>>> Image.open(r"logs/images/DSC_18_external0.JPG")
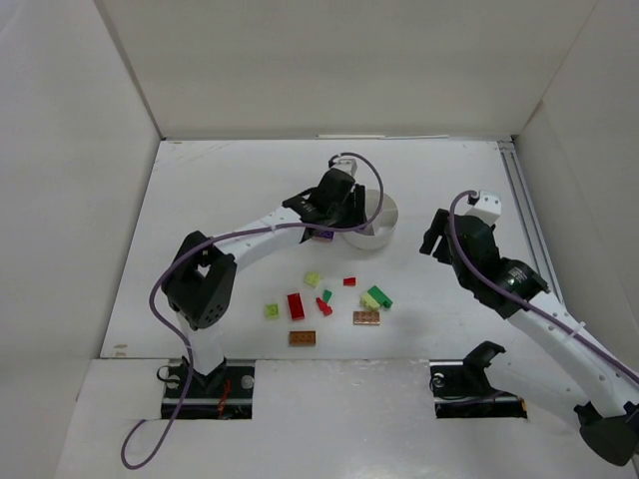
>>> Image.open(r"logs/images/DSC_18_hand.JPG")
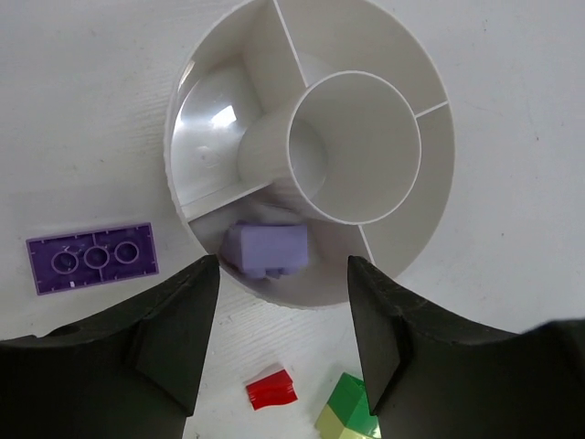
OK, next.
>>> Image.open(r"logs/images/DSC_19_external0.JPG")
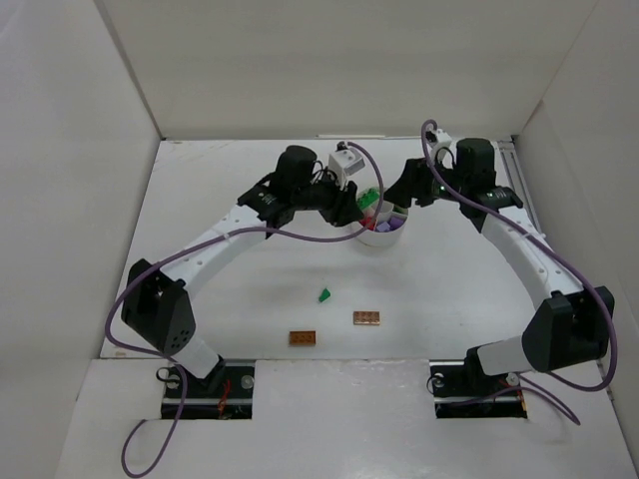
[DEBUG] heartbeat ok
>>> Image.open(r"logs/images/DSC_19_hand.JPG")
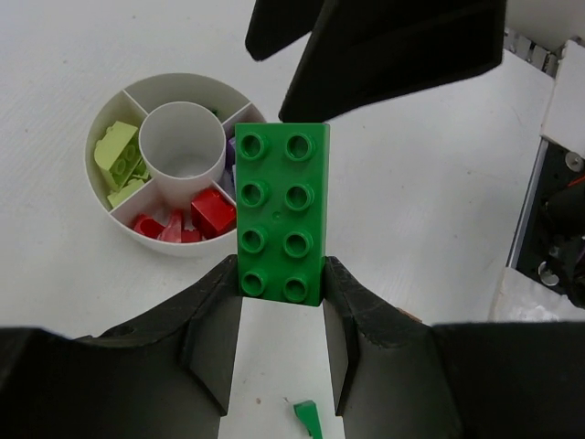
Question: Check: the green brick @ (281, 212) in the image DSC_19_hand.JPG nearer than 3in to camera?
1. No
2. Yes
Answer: 1

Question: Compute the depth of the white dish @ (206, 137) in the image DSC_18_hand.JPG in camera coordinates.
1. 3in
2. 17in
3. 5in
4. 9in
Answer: 4

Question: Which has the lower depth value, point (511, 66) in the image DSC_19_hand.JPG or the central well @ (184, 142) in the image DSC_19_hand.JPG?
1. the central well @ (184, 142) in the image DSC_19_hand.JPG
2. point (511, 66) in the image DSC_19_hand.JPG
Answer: 1

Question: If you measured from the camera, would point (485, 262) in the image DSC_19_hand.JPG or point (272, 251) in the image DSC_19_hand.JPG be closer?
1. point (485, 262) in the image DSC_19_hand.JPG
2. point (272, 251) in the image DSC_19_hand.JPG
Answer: 2

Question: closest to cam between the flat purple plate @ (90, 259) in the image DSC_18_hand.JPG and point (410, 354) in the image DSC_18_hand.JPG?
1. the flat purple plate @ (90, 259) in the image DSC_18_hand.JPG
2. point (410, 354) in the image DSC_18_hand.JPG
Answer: 2

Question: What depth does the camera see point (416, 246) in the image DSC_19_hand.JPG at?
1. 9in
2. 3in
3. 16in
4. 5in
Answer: 3

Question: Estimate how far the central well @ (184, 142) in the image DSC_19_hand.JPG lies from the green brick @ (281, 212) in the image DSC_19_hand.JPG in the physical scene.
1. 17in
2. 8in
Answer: 2

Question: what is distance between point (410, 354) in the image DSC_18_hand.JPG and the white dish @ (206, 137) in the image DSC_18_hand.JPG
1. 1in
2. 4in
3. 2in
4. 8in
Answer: 4

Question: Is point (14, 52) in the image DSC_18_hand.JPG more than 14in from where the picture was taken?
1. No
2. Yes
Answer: 1

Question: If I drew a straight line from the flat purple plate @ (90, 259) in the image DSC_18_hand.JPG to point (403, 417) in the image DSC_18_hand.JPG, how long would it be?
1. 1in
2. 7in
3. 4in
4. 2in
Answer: 2

